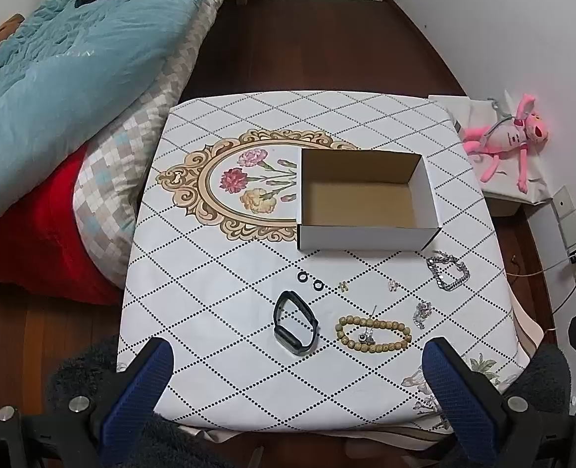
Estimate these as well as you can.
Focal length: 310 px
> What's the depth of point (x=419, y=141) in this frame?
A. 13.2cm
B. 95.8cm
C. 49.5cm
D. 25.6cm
C
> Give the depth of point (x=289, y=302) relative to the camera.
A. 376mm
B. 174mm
A
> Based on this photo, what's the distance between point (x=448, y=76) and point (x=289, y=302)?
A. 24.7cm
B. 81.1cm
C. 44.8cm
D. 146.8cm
D
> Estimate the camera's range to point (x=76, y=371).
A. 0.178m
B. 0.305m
B
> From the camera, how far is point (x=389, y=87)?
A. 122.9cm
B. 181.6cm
A
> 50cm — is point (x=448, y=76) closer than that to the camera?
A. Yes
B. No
B
